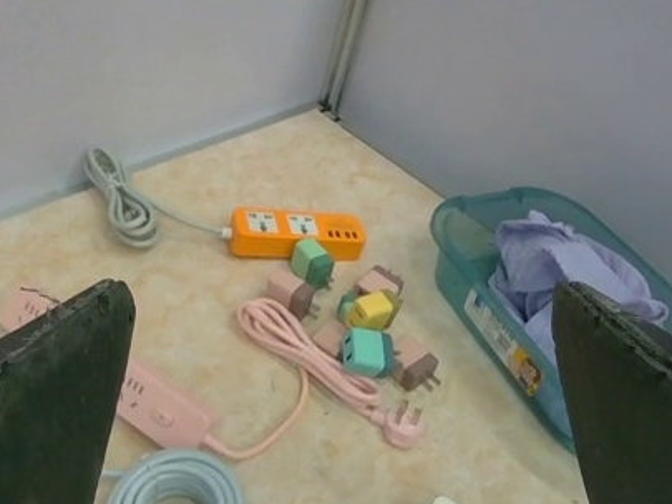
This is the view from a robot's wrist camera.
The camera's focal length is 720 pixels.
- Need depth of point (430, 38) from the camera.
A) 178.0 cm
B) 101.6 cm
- B)
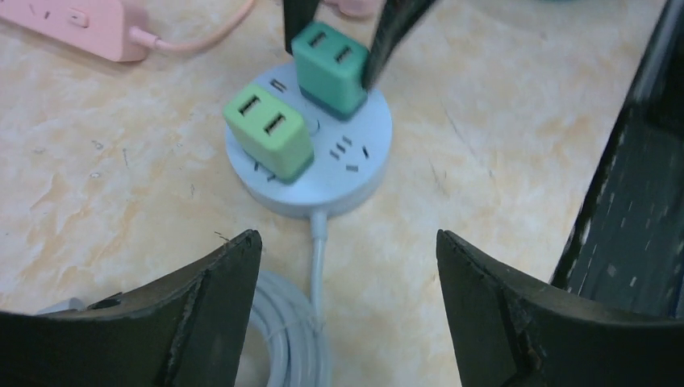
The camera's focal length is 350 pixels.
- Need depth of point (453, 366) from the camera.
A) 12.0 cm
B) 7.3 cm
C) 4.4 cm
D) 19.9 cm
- D)
